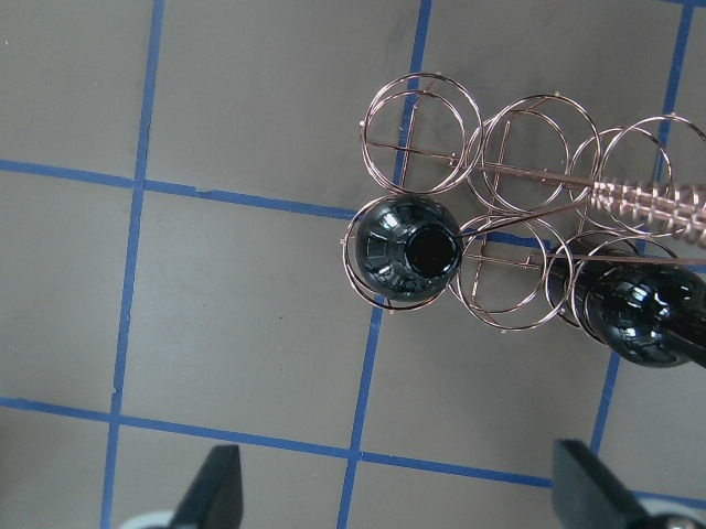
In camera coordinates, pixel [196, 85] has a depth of 19 in.
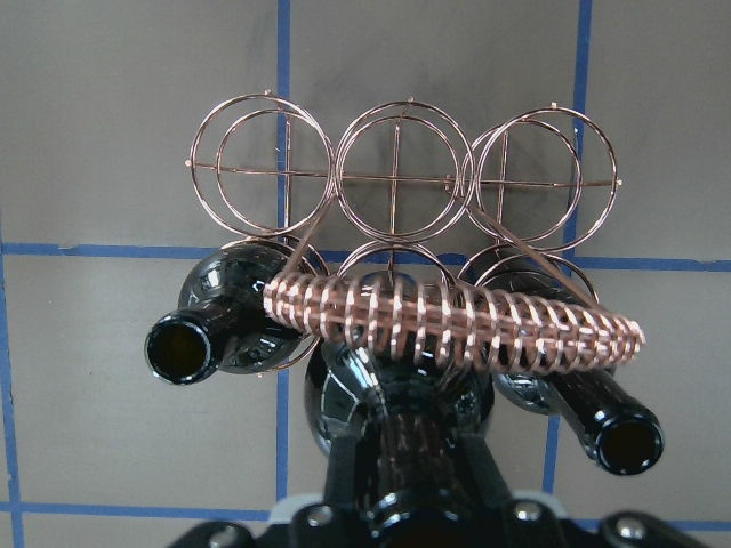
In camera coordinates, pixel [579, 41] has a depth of 16 in.
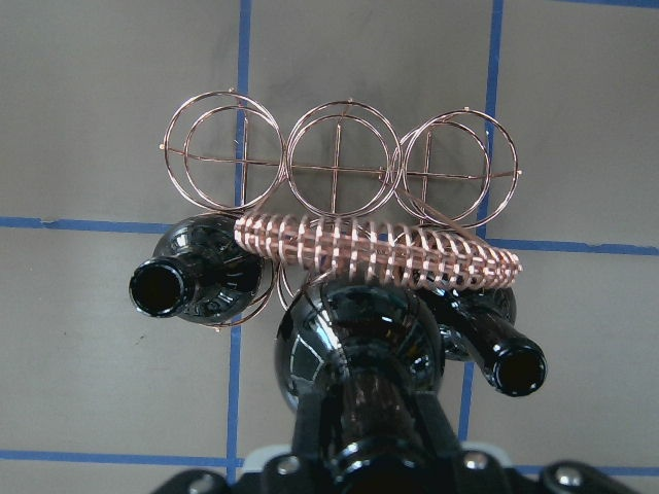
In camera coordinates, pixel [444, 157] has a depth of 18 in.
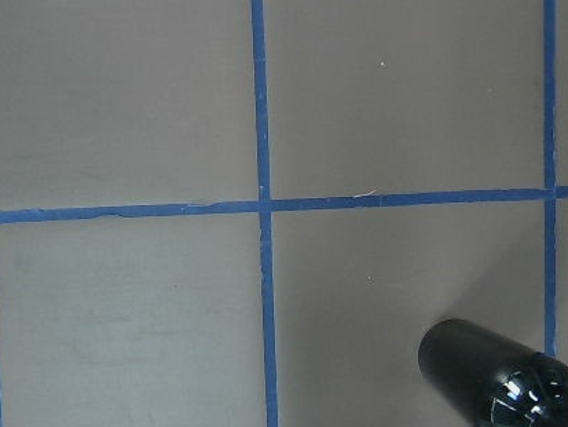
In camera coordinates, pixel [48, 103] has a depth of 21 in.
